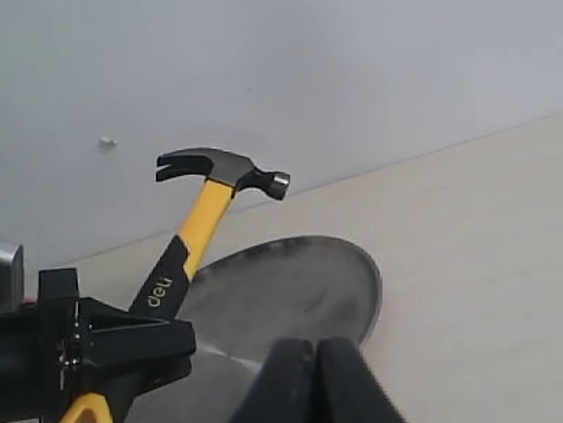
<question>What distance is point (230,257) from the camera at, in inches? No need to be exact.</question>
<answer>Approx. 26 in</answer>
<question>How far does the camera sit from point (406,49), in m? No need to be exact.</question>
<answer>Approx. 0.64 m</answer>
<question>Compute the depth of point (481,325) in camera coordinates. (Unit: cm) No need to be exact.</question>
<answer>Approx. 45 cm</answer>
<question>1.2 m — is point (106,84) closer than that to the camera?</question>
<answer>Yes</answer>
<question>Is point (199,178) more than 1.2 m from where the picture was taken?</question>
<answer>No</answer>
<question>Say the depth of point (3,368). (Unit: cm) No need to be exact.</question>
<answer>Approx. 36 cm</answer>
